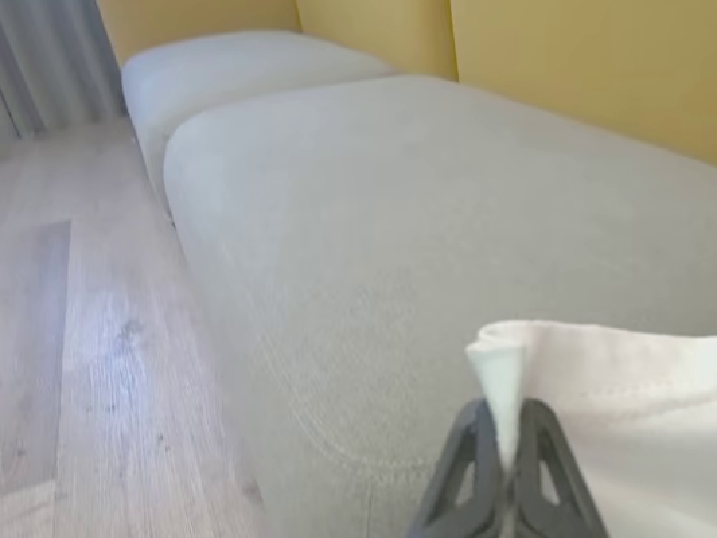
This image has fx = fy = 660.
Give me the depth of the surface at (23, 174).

256.5 centimetres

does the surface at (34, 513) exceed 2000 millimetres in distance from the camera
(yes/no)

no

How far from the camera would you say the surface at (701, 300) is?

44.3 centimetres

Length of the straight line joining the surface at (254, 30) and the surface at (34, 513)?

190.2 centimetres

